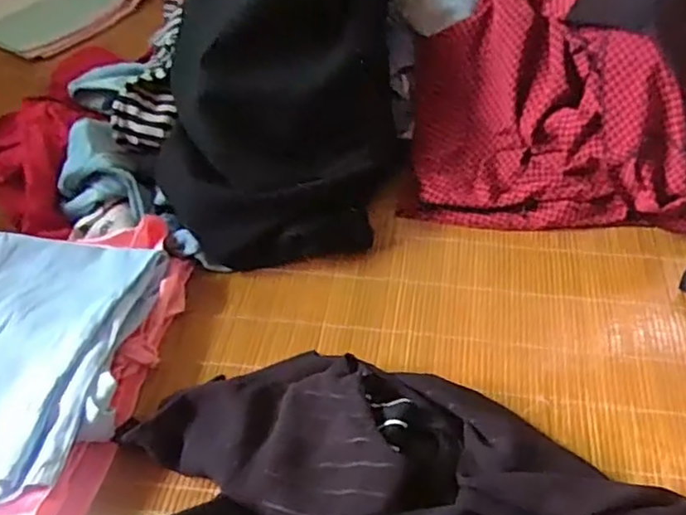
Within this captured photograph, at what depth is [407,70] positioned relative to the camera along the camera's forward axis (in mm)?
753

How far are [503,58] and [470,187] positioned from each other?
13.6 centimetres

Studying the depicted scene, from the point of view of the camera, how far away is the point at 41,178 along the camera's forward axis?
70.8cm

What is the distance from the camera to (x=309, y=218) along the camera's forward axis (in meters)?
0.673

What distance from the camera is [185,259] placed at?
0.653 m

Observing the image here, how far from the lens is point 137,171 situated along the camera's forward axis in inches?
27.80

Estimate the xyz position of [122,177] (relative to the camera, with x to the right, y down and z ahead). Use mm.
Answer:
(-220, -78, 690)

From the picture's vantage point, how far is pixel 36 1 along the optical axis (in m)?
1.151

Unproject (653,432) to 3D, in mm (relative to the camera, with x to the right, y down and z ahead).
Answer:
(245, 138, 473)

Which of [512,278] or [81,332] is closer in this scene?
[81,332]

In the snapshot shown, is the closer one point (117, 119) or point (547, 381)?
point (547, 381)

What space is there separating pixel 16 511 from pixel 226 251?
0.285 metres

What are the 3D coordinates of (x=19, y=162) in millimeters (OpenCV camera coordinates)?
(-333, -95, 721)

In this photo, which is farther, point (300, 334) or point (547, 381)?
point (300, 334)

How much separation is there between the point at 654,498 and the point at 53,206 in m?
0.625

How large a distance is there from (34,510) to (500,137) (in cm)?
53.7

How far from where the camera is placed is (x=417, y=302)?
600 mm

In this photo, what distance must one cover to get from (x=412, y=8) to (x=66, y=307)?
472mm

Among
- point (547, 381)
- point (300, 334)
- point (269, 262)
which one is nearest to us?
point (547, 381)

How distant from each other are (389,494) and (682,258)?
1.275 ft

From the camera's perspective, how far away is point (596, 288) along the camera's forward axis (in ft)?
1.928

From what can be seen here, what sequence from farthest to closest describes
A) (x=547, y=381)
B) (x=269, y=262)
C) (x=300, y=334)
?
1. (x=269, y=262)
2. (x=300, y=334)
3. (x=547, y=381)

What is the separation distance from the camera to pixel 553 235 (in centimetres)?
64.9
